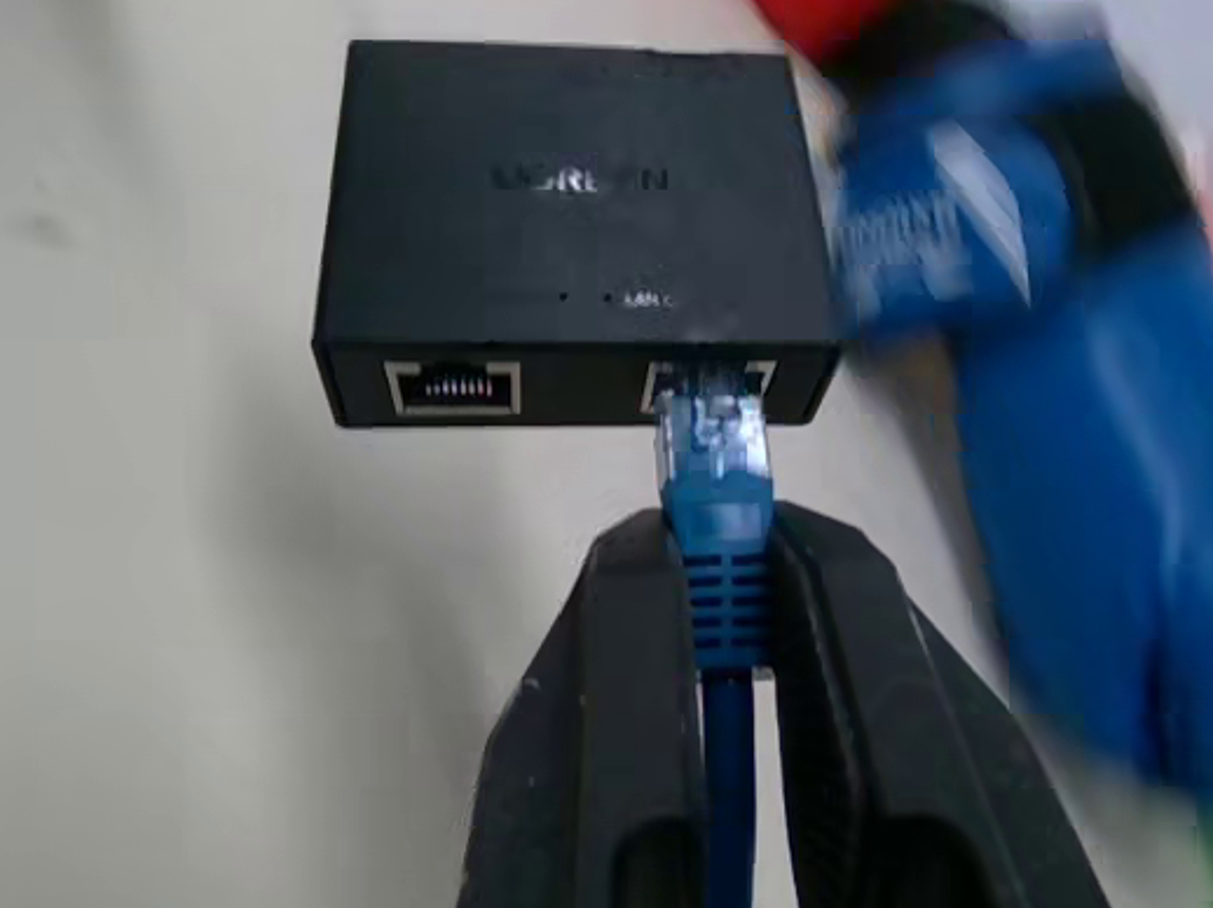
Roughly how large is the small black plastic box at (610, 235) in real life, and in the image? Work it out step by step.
True size ≈ 5.6 cm
Edge pixels: (326, 235), (823, 235)
Size in the image = 823 − 326 = 497 px
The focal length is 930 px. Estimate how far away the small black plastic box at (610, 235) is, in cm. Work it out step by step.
Depth = focal length × true size ÷ size in the image = 930 × 5.6 ÷ 497 = 10.5 cm
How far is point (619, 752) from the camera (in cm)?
6.2
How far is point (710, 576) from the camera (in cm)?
8.6
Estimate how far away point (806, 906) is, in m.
0.073
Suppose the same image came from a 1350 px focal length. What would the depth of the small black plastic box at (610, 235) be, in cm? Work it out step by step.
Depth = focal length × true size ÷ size in the image = 1350 × 5.6 ÷ 497 = 15.2 cm
